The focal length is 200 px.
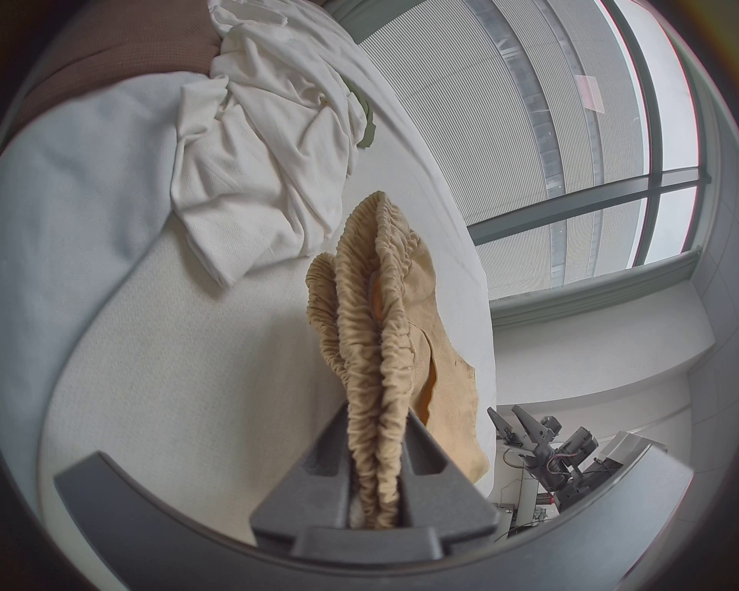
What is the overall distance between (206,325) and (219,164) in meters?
0.081

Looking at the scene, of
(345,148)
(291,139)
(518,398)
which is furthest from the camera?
(518,398)

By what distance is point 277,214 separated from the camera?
107 millimetres

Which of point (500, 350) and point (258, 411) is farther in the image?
point (500, 350)

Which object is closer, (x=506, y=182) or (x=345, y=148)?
(x=345, y=148)

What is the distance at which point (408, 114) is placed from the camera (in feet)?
2.660

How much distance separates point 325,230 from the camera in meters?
0.137

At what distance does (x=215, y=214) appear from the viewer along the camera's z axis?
8.1cm

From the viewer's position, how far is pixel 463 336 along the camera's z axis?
0.443 m

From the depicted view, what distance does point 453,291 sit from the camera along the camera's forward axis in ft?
1.436

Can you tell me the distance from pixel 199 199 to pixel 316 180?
0.244 ft

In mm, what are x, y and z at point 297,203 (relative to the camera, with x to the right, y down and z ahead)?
(-44, -57, 112)

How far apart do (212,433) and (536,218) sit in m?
1.590

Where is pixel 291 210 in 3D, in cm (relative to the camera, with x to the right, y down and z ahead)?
(-4.8, -5.3, 11.2)

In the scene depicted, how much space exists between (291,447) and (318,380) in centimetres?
4.7

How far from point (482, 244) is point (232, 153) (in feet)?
5.033

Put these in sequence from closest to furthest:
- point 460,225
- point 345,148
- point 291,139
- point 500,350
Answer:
point 291,139 → point 345,148 → point 460,225 → point 500,350

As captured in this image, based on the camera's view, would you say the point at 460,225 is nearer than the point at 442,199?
No

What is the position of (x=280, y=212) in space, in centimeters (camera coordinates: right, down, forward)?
(-5.3, -5.0, 10.8)

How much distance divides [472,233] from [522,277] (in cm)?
61.5

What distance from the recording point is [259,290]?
0.109 m

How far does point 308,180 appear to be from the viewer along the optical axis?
11.3 centimetres

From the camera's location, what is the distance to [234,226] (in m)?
0.087
